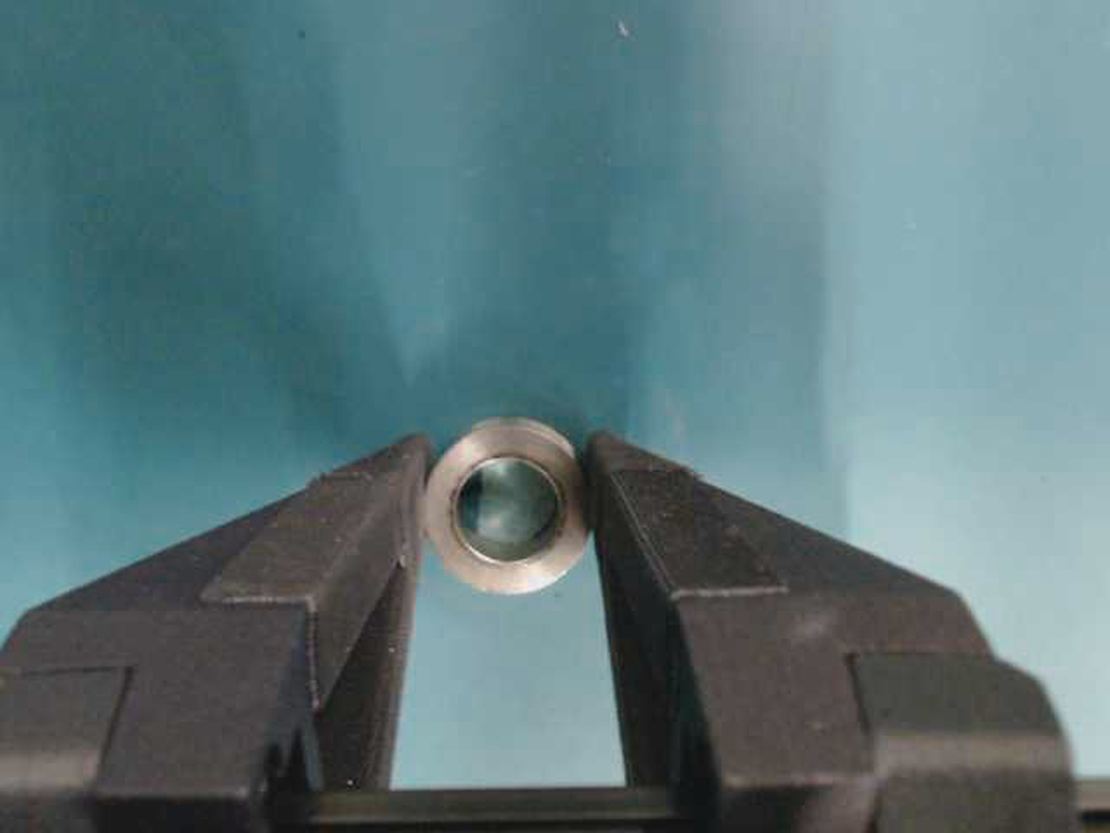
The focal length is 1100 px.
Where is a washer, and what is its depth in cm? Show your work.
Location: (505, 571)
Endpoints: (495, 418), (510, 594)
Span in pixels = √((510 − 495)² + (594 − 418)²) = 177 px
Physical span ≈ 2.8 cm
Depth = focal length × physical span / span in pixels = 1100 × 2.8 / 177 = 17.4 cm
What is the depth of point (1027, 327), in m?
0.16
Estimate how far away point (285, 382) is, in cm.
15.4
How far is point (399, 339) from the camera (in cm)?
15.4
